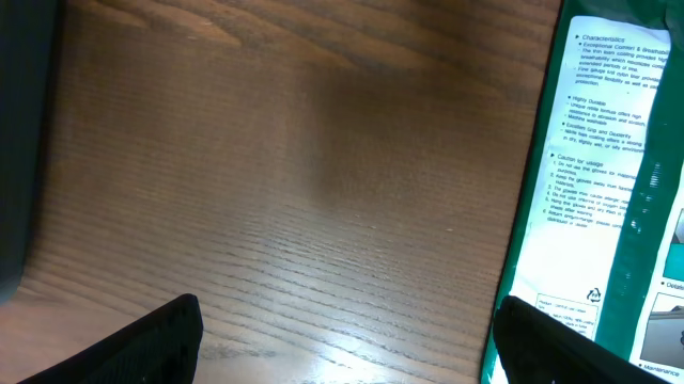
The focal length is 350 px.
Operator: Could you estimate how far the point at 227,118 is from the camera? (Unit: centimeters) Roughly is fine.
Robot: Looks like 21 centimeters.
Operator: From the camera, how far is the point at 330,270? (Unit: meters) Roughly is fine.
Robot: Roughly 0.21 meters from the viewpoint.
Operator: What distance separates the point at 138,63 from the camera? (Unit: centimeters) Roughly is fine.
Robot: I'd say 21 centimeters.
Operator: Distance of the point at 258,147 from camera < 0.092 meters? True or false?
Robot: false
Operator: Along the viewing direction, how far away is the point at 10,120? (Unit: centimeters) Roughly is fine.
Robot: Maybe 19 centimeters.
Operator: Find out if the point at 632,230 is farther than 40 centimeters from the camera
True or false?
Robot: false
